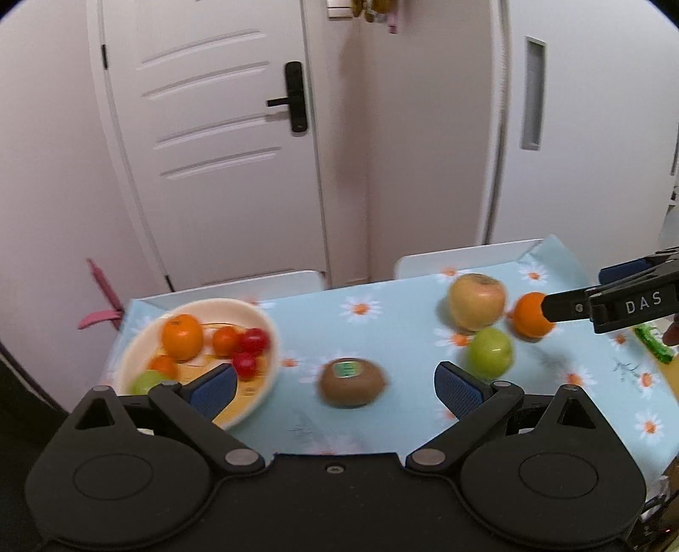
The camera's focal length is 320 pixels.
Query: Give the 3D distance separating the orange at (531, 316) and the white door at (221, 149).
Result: 114.1 cm
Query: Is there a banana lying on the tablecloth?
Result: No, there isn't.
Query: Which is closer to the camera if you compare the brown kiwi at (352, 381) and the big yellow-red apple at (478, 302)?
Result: The brown kiwi
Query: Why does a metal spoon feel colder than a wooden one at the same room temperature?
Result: Metal conducts heat away from your hand faster than wood does.
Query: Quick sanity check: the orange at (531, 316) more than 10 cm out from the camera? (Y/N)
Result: Y
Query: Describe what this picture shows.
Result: A black gripper is held over a table with a light blue daisy-patterned cloth, where a round plate of fruit and several loose fruits sit in front of a white door.
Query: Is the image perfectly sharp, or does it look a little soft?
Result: A little soft and blurry
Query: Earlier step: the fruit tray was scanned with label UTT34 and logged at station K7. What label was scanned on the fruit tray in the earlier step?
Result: UTT34
